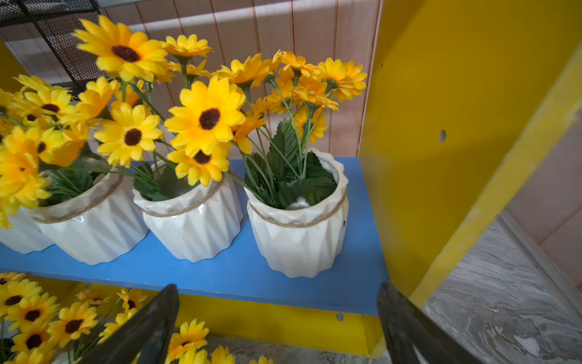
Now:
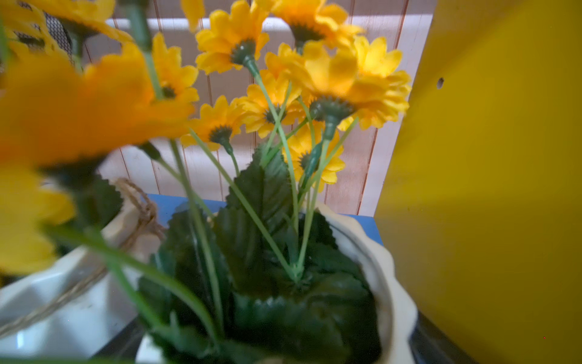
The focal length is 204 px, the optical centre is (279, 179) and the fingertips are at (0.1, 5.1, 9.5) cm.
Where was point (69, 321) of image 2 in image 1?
[210, 206]
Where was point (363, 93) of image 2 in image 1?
[320, 102]
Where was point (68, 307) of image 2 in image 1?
[209, 199]
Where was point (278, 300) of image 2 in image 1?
[295, 181]
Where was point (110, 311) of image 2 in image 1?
[222, 203]
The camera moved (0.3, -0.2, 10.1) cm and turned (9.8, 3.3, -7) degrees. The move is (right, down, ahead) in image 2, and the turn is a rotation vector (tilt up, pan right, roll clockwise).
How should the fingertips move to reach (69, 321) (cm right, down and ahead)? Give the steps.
Same point in image 1: (210, 206)
Lens distortion: small
Corrected for the turn = (210, 206) rotated by (-9.8, -3.3, 7) degrees = (189, 234)
Parallax in x = 189 − 69 = 120 px
Pixels from centre = 189 − 279 = -90 px
Depth = (focal length × move right − pixels from centre × move ahead) / parallax = (204 × 0.3 − (-90) × 10.1) / 120 = (61.2 − (-909)) / 120 = 970.2 / 120 = 8.1 cm
Right of the camera ≈ -8.3 cm
Down from the camera ≈ 5.3 cm
Offset = (right, down, depth) − fingertips = (-8.3, 5.3, 8.1) − (0.1, 5.1, 9.5) = (-8.4, 0.2, -1.4) cm
Is that point where the fingertips would close? no
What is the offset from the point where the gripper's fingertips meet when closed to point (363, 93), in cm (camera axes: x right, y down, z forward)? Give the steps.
Same point in image 1: (320, 102)
Lens distortion: small, but non-square pixels can throw off triangulation
Depth ≈ 8.0 cm
Right of the camera ≈ 3.3 cm
Down from the camera ≈ -3.2 cm
Offset = (right, down, depth) − fingertips = (3.3, -3.2, 8.0) − (0.1, 5.1, 9.5) = (3.2, -8.3, -1.5) cm
Is that point where the fingertips would close? no
